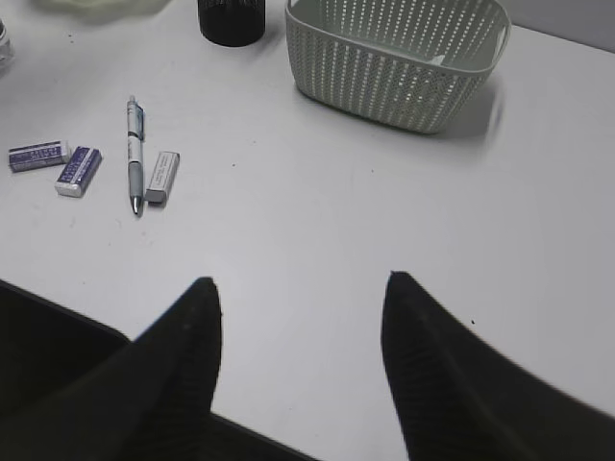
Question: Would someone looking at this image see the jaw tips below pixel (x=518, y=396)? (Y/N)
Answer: N.

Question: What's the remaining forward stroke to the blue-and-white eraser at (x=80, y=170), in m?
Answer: Roughly 0.284 metres.

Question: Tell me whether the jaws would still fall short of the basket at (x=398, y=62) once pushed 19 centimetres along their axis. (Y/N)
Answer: Y.

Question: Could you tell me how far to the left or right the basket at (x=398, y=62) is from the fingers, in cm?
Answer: 8.7 centimetres right.

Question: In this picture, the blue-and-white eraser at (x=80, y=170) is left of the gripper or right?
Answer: Left.

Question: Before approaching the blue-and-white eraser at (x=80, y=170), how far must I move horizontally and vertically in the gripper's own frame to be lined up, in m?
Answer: 0.184 metres left and 0.060 metres down.

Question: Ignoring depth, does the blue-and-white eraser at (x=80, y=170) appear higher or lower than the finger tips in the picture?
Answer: Higher.

